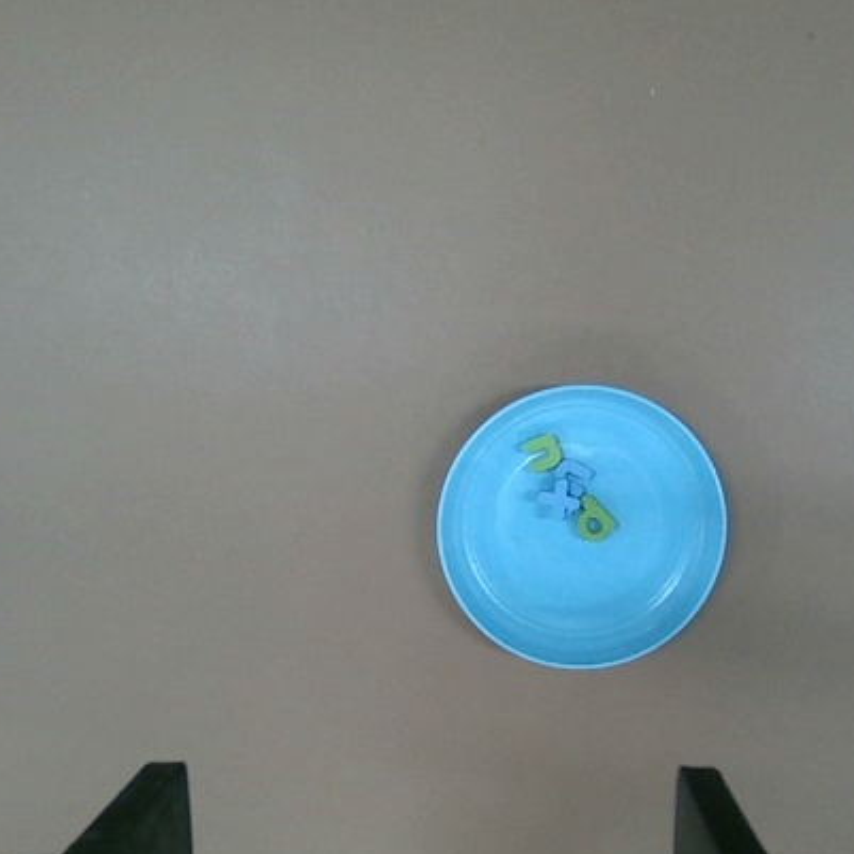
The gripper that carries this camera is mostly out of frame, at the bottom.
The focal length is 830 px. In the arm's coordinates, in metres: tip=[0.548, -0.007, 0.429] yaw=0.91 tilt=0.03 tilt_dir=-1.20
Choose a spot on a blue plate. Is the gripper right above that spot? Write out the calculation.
Blue plate: pixel (648, 588)
Spot straight below the gripper: (477, 523)
Error right in the picture ≈ 0.121 m
Error up in the picture ≈ -0.050 m
Picture right, in the arm's axes = (cos(yaw), sin(yaw)) = (cos(0.91), sin(0.91)) = (0.614, 0.790)
Picture up, in the arm's axes = (-sin(yaw), cos(yaw)) = (-0.790, 0.614)
Move = error right × picture right + error up × picture up = 0.121 × (0.614, 0.790) + (-0.050) × (-0.790, 0.614) = (0.114, 0.065) m
New position = tip + move = (0.548, -0.007) + (0.114, 0.065) = (0.662, 0.058) m
Length of the move = √(0.114² + 0.065²) = 0.131 m
Lined up (within 0.02 m)? 0.131 ≥ 0.02, so no
